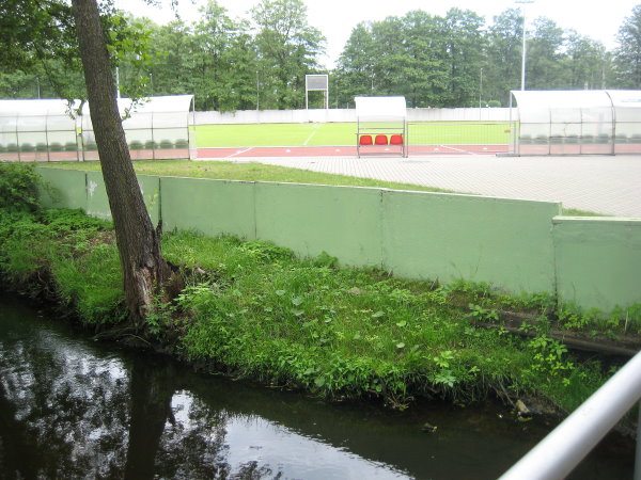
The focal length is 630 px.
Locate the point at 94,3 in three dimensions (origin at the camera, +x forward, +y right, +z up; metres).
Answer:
(8.49, -3.05, 3.20)

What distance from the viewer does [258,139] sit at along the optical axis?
43500 mm

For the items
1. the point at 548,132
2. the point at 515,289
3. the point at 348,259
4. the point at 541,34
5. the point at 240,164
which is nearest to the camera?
the point at 515,289

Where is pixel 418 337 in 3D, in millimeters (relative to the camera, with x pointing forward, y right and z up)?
(7090, 1103, -1103)

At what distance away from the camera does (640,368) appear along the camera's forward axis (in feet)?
4.42

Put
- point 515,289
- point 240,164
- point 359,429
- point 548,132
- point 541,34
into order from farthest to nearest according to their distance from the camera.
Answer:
point 541,34, point 548,132, point 240,164, point 515,289, point 359,429

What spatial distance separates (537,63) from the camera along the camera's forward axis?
6969 centimetres

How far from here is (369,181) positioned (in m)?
15.3

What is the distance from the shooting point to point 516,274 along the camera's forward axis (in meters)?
7.47

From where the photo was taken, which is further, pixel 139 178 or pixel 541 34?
pixel 541 34

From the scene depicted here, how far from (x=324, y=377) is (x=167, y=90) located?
65455 mm

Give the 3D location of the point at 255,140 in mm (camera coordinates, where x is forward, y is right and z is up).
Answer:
(42531, -4373, 6759)

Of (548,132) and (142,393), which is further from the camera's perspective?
(548,132)

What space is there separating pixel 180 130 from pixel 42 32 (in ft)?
40.1

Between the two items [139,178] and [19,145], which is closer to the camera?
[139,178]

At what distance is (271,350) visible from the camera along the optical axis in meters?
7.39

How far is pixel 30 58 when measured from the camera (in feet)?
48.6

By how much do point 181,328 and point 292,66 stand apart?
70.0 meters

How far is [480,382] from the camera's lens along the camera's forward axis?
6.49 metres

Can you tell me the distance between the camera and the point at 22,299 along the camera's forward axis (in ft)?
35.7

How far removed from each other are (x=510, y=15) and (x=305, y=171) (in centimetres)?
6419

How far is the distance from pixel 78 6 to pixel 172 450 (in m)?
5.98

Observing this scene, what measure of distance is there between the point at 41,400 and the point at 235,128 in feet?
173
